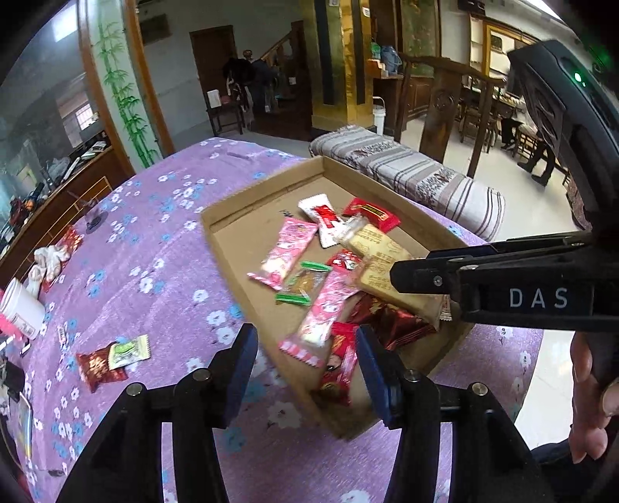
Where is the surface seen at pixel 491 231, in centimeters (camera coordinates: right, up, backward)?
(50.1, 9.5, -49.3)

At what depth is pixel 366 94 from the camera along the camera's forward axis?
173.2 centimetres

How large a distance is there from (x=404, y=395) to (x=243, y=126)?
3656 millimetres

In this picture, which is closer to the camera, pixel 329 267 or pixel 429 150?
pixel 329 267

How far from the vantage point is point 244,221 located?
322 millimetres

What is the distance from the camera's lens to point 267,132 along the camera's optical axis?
2606 millimetres

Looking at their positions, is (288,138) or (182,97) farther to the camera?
(182,97)

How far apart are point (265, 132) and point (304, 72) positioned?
1.07 m

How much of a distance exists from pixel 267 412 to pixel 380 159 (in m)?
0.78

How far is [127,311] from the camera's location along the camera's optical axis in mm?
247

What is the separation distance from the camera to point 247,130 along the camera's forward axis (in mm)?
2873

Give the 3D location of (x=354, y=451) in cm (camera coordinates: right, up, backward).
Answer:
(3.7, -14.3, -14.0)

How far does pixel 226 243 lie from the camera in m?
0.30

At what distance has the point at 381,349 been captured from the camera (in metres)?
0.09

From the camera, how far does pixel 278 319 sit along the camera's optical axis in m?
0.22

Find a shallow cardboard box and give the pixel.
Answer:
[232, 267]

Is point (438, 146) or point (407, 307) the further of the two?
point (438, 146)

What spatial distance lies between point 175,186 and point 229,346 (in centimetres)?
41.1
